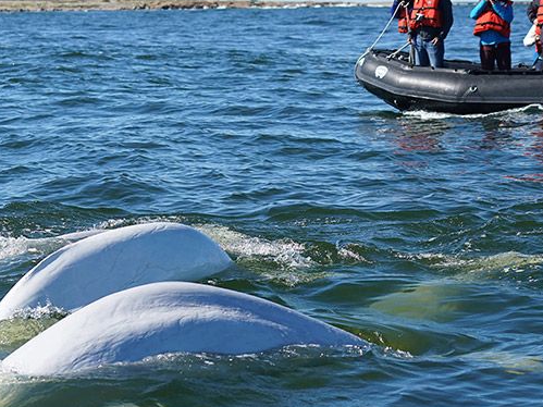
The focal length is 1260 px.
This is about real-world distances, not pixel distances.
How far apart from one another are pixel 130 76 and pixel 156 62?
17.4 feet

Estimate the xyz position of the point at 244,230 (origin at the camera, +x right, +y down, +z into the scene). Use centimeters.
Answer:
(-31, 31, 1463)

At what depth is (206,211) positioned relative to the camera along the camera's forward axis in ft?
52.3

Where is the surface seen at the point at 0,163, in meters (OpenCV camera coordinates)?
(-4.31, -0.63, 20.16)

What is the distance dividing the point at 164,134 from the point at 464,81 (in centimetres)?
581

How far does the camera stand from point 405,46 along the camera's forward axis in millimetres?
26978

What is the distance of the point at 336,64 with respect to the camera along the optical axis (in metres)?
40.5

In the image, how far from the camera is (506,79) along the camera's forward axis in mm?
23892

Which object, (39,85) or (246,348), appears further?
(39,85)

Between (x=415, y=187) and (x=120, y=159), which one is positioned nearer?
(x=415, y=187)

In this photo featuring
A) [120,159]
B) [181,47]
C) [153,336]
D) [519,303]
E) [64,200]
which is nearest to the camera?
[153,336]

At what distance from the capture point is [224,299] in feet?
29.8

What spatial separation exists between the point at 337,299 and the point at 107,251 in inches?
88.1

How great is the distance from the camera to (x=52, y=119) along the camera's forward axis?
86.5 feet

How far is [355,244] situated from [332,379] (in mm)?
4857

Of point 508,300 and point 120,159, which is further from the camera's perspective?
point 120,159

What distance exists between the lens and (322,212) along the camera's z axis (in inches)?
619

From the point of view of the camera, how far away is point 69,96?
30660mm

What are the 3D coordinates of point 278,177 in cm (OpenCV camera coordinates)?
(10, -37, 1852)

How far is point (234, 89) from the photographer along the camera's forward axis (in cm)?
3236

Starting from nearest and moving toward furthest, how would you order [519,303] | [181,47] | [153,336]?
[153,336], [519,303], [181,47]

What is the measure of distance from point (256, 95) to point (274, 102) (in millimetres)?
1887

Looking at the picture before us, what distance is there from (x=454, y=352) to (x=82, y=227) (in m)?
6.38
